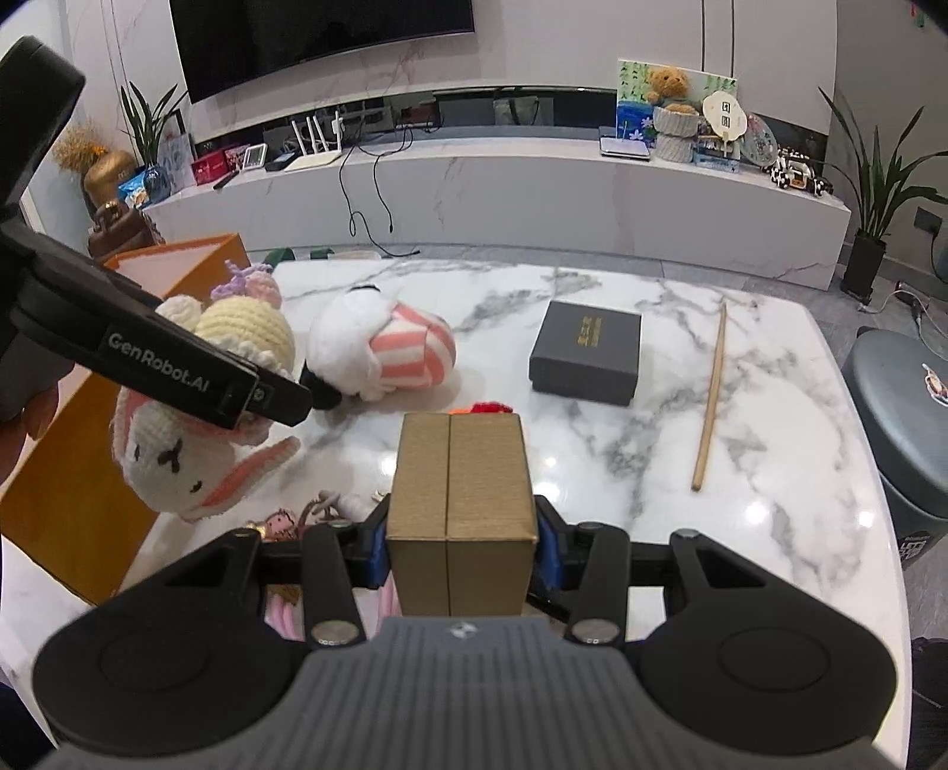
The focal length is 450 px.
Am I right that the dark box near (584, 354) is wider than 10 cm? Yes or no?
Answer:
no
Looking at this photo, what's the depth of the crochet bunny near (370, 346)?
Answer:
285 mm
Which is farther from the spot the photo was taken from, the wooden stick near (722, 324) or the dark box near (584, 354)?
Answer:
the wooden stick
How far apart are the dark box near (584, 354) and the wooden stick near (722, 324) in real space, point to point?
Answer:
170 mm
